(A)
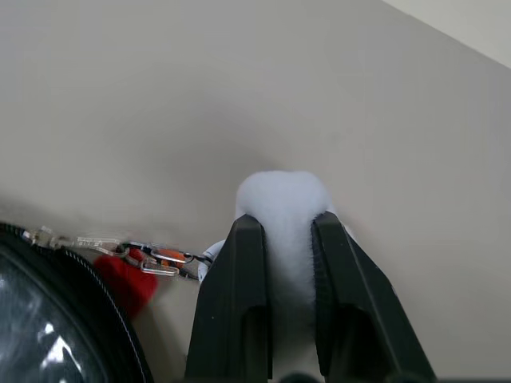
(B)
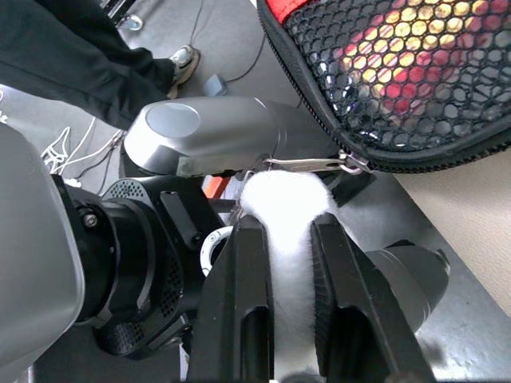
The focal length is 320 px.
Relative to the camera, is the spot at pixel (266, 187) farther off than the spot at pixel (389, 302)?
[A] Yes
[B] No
A
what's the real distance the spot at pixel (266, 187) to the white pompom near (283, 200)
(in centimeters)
0.8 centimeters
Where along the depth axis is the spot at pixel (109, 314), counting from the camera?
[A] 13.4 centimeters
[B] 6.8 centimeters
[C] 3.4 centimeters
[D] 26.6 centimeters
A
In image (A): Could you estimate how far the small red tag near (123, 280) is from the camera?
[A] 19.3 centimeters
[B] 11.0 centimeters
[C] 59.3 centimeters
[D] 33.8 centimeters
B
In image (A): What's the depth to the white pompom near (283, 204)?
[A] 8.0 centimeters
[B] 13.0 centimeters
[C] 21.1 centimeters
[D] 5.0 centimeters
A
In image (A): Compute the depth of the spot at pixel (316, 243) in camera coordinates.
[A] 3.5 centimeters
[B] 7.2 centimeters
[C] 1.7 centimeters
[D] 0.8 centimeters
B
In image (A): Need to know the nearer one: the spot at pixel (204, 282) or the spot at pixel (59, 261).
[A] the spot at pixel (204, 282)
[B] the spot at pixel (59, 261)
A
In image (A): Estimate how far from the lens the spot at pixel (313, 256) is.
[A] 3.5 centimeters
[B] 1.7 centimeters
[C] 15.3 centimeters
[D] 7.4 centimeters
D
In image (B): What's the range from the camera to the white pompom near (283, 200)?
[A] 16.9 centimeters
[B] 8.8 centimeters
B
